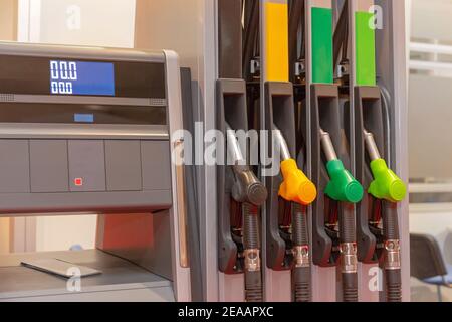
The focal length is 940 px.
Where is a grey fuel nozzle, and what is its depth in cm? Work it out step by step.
Position in the image: (244, 175)
Endpoints: (226, 124), (256, 205)
Size in the image = sqrt((256 - 226)**2 + (205 - 124)**2) = 86 px
Physical size ~ 28.9 cm
Depth = focal length * physical size / size in the image = 940 * 28.9 / 86 = 315.9 cm
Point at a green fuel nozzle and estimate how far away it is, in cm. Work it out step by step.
Position in the image: (340, 175)
Endpoints: (320, 130), (351, 202)
Size in the image = sqrt((351 - 320)**2 + (202 - 130)**2) = 78 px
Physical size ~ 27.1 cm
Depth = focal length * physical size / size in the image = 940 * 27.1 / 78 = 326.6 cm
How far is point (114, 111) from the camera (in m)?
3.173
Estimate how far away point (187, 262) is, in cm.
315.8
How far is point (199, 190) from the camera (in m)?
3.275
